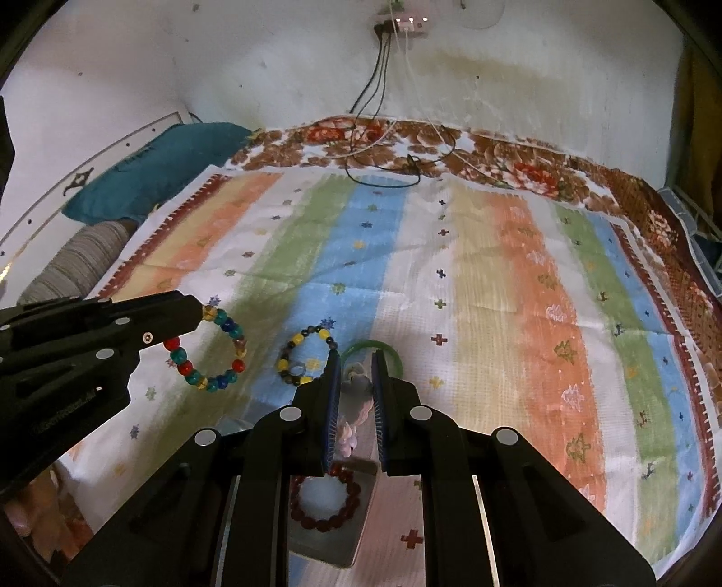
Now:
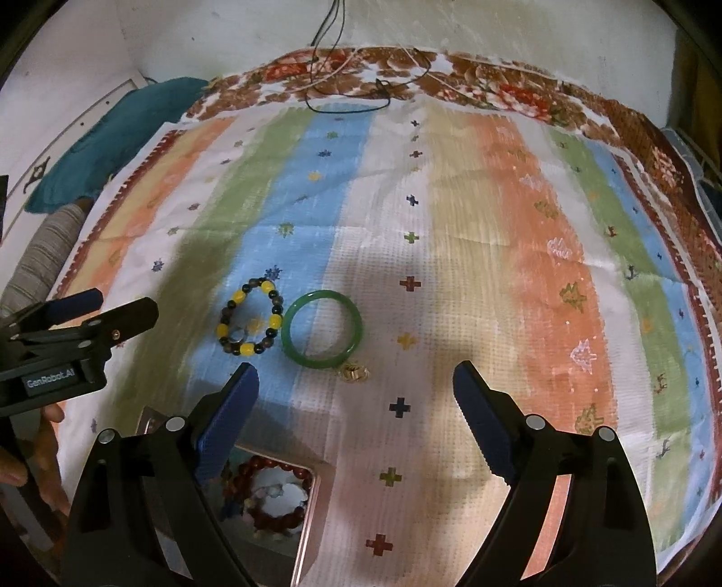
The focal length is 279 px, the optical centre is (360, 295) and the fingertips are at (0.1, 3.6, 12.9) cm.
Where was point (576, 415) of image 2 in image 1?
[567, 442]
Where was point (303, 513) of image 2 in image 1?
[347, 513]
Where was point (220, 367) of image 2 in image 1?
[280, 394]
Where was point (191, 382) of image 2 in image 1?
[251, 403]
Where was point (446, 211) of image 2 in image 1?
[466, 283]
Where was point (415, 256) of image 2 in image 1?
[443, 319]
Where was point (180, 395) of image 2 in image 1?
[239, 414]
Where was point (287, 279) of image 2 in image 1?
[341, 329]
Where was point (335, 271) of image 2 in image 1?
[381, 327]
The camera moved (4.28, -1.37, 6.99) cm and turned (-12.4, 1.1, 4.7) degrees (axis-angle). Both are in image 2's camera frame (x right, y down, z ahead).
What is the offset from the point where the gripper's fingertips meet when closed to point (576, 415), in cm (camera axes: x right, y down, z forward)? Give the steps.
In image 1: (567, 442)
Lens distortion: too large to triangulate
Depth ≈ 17.9 cm
Right of the camera ≈ 19.8 cm
Down from the camera ≈ 11.0 cm
From the fingertips = (right, down, depth) - fingertips = (19.8, 11.0, 17.9) - (0.1, 3.6, 12.9) = (19.7, 7.4, 5.0) cm
Between the fingers? no
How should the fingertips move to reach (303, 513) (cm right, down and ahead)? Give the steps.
In image 1: (347, 513)
Lens distortion: significant, but it mostly cancels in the depth
Corrected for the turn = (347, 513) rotated by (12.4, -1.1, -4.7) degrees = (357, 429)
Shift in y = 429 - 513 = -84 px
Pixels from centre = 429 - 295 = 134 px
Depth = (focal length · move down - pixels from centre · move ahead) / shift = (279 · (-1.37) - 134 · 6.99) / (-84) = (-382.23 - 936.66) / (-84) = -1318.89 / (-84) = 15.7 cm
Right of the camera ≈ -4.3 cm
Down from the camera ≈ 16.2 cm
From the fingertips = (right, down, depth) - fingertips = (-4.3, 16.2, 15.7) - (0.1, 3.6, 12.9) = (-4.4, 12.6, 2.8) cm
Between the fingers? no
